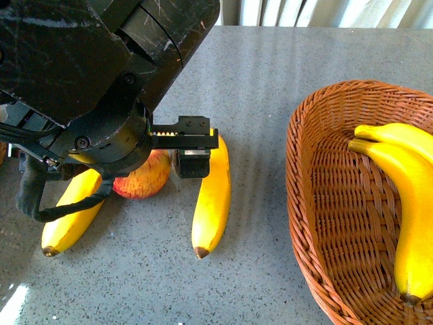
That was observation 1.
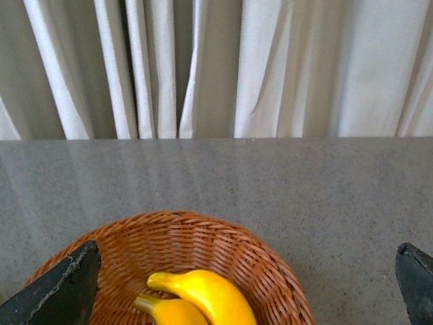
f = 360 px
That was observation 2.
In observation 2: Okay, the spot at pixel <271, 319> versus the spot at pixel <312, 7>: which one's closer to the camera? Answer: the spot at pixel <271, 319>
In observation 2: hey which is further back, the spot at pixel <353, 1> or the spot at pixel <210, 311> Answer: the spot at pixel <353, 1>
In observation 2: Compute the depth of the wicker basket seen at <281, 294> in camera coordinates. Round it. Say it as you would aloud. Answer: twelve inches
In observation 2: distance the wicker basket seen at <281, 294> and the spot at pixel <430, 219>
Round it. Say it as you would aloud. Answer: eleven inches
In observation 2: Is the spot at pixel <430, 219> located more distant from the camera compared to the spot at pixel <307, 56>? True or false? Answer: false
